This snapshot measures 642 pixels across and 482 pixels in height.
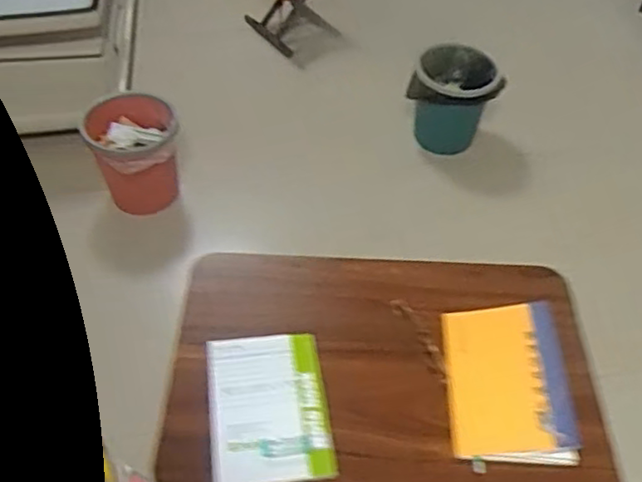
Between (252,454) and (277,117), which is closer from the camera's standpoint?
(252,454)

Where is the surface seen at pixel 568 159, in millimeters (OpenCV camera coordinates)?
(847, -277, 2254)

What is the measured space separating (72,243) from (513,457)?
4.417 ft

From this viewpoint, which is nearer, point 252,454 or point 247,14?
point 252,454

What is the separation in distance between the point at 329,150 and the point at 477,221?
55.3 centimetres

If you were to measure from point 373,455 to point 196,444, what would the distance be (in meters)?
0.21

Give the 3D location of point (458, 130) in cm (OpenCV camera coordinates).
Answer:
(40.0, -32.2, 192.4)

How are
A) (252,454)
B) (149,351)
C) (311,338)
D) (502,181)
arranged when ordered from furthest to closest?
(502,181), (149,351), (311,338), (252,454)

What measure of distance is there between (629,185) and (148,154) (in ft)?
5.08

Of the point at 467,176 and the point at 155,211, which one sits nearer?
the point at 155,211

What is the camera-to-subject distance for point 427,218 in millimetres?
2230

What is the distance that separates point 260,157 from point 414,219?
58.8 cm

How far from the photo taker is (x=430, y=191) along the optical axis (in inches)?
84.87

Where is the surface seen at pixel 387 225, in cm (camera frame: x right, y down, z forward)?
(23.1, -5.3, 228.7)

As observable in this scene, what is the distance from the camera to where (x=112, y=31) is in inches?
81.90

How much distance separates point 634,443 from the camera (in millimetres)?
1472

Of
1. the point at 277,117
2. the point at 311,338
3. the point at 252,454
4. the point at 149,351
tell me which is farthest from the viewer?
the point at 277,117

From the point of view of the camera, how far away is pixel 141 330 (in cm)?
167.4

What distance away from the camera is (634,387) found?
1555 millimetres

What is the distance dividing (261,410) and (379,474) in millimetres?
163

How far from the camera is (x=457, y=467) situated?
0.78 meters

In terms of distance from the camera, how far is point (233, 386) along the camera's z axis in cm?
83.2

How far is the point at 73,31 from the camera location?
1.70m
